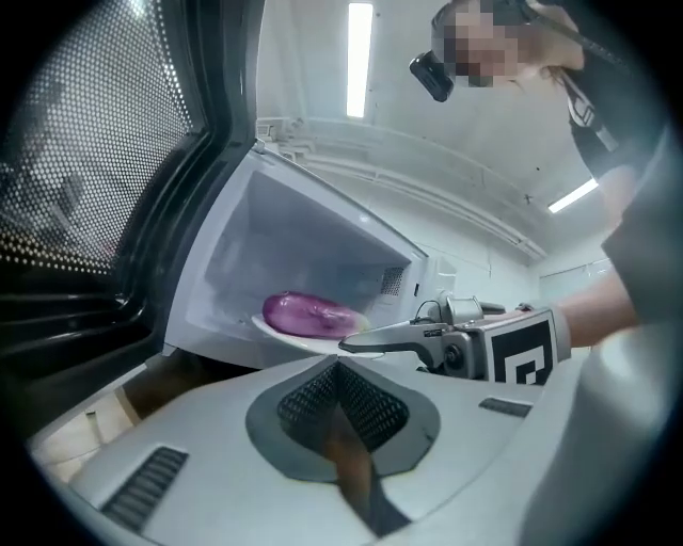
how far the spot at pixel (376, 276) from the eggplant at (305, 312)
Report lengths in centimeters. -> Approximately 20.4 centimeters.
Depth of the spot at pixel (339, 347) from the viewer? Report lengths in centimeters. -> The camera is 16.7 centimeters from the spot at pixel (339, 347).
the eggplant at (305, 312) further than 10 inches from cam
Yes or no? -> No
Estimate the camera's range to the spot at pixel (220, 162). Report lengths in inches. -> About 4.0 inches from the camera.
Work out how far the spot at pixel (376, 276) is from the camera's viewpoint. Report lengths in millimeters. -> Maybe 339 millimeters.
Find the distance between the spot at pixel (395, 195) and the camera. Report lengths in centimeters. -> Looks like 254.1 centimeters.
